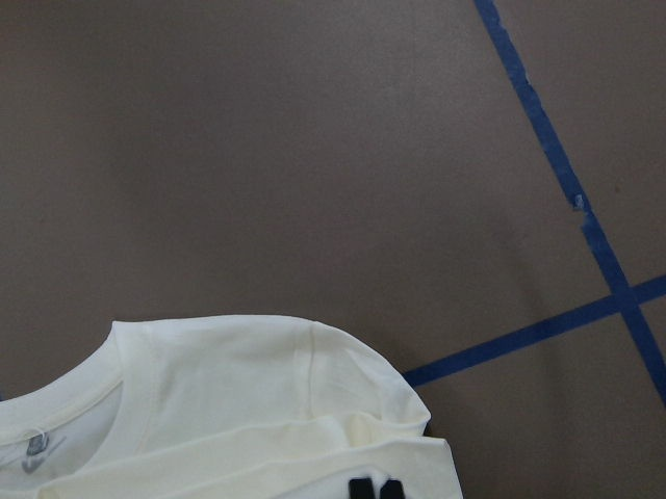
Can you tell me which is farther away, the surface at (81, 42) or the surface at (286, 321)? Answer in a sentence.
The surface at (81, 42) sits farther back.

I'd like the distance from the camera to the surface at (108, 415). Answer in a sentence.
I'd say 31.0 cm.

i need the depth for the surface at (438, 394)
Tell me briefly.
Roughly 27.7 cm from the viewpoint.

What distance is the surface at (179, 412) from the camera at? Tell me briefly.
Depth: 30.1 cm.

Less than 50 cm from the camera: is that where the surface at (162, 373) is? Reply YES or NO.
YES

